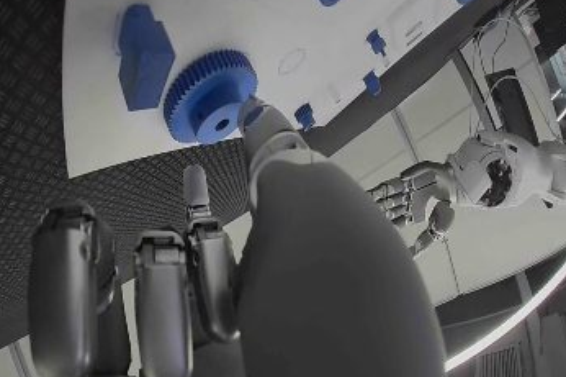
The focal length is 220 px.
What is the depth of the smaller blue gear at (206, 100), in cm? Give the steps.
Actual span ≈ 5.8 cm
Edges: (183, 142), (234, 51)
Span in pixels = √((234 − 183)² + (142 − 51)²) = 104 px
Distance from the camera = focal length × actual span / span in pixels = 220 × 5.8 / 104 = 12.3 cm
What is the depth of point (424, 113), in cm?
117.7
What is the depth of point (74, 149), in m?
0.101
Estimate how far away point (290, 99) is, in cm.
22.1
